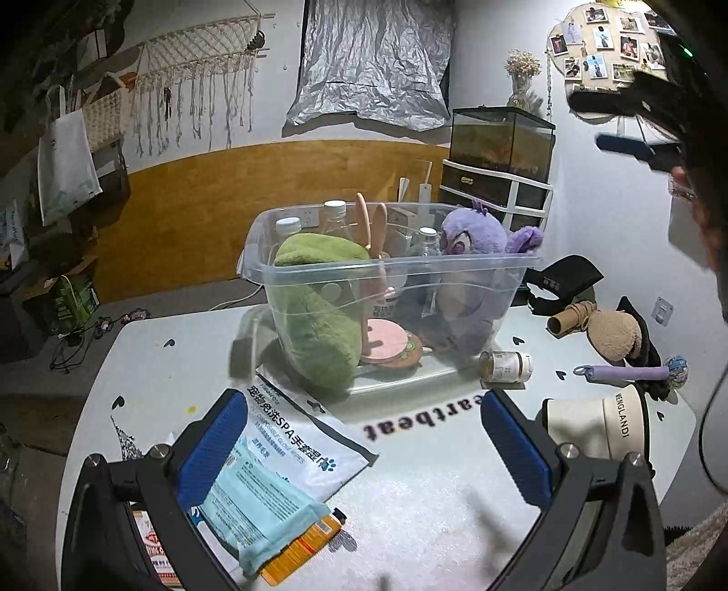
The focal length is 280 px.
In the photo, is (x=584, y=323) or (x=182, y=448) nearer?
(x=182, y=448)

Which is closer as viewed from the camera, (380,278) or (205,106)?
(380,278)

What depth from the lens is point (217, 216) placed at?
0.94 meters

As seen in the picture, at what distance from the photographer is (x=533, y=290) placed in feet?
2.18

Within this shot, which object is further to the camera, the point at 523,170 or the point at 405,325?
the point at 523,170

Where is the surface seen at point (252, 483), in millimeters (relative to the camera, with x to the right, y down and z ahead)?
(-109, 170, 225)

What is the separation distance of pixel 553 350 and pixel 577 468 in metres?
0.52

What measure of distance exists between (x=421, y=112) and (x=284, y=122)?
21.87 inches

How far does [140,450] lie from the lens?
10.04 inches

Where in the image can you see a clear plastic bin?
(523,264)

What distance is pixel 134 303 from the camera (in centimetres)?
91.2

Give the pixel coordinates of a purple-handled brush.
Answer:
[628, 373]

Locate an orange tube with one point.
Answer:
(301, 551)

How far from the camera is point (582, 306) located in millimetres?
506

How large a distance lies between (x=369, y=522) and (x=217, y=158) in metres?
1.13

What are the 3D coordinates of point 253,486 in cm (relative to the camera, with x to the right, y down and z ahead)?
(-10.7, 17.2, 22.2)

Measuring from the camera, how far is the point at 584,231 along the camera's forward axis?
57.7 centimetres

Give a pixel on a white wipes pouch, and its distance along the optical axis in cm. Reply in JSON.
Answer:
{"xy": [309, 437], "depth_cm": 30.9}

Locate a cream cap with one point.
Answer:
(596, 427)

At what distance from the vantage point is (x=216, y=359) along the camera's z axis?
424 mm

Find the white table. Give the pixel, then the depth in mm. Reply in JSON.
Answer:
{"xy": [432, 491], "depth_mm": 262}

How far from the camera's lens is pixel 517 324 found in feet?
1.76

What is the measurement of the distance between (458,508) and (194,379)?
41.6 cm
